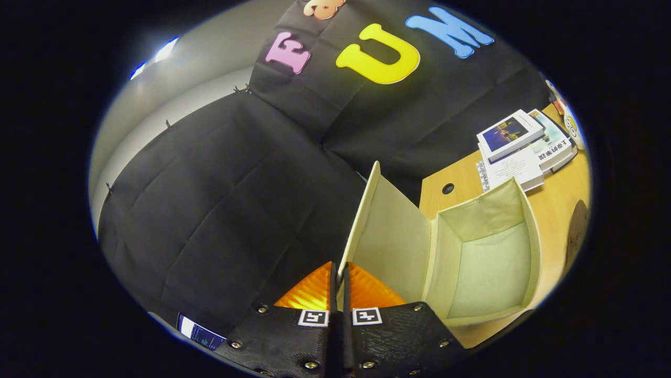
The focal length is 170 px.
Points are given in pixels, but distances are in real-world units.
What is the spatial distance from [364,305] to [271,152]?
2.926 ft

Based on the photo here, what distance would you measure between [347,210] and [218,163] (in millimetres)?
714

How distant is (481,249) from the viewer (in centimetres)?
29.0

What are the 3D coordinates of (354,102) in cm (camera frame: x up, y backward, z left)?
(52.0, -72.1, -6.6)

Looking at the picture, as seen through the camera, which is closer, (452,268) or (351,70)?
(452,268)

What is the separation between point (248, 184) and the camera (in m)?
0.708

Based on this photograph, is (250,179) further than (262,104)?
No

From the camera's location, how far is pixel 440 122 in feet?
1.948

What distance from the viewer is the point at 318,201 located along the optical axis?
826 millimetres

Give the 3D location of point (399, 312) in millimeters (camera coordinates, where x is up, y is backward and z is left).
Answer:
(-65, -61, -29)

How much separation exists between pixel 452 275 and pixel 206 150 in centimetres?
111.3

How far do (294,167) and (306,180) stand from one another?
103 millimetres

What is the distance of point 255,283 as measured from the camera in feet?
1.809

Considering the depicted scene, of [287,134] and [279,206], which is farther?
[287,134]

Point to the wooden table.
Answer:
(455, 172)

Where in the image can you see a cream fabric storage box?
[530, 231]

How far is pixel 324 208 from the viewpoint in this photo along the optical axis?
826 millimetres

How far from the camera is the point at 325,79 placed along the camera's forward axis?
0.672m

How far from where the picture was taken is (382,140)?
2.681 feet
